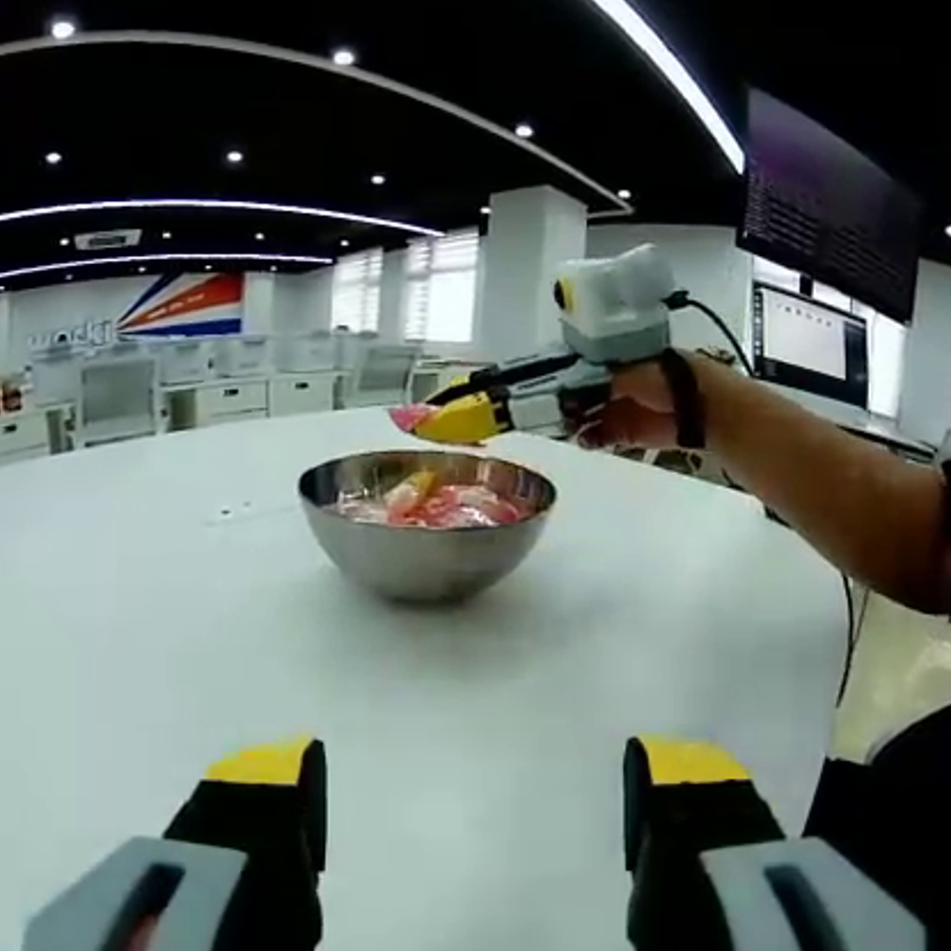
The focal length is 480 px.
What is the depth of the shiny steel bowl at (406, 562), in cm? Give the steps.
True span ≈ 15.3 cm
Edges: (312, 527), (541, 527)
Span in the image = 541 − 312 = 229 px
Distance = focal length × true span / span in the image = 480 × 15.3 / 229 = 32.1 cm
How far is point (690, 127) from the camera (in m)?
2.418
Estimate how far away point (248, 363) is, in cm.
223.0
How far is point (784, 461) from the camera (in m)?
0.280
